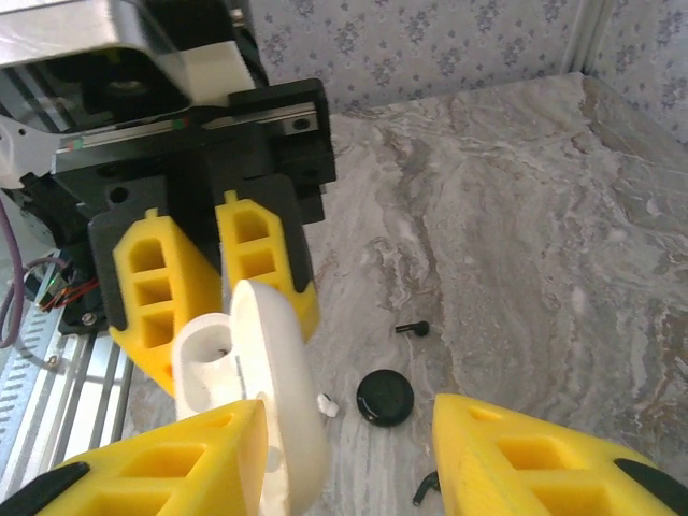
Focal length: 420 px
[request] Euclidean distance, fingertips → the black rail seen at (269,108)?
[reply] Distance is 109 mm.
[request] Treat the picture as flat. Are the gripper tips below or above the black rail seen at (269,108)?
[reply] The gripper tips appear below the black rail seen at (269,108) in the picture.
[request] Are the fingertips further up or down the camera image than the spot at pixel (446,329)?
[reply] The fingertips are further down in the camera image.
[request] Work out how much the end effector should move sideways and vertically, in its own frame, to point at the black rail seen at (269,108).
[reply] Shift 28 mm to the left and 57 mm up.
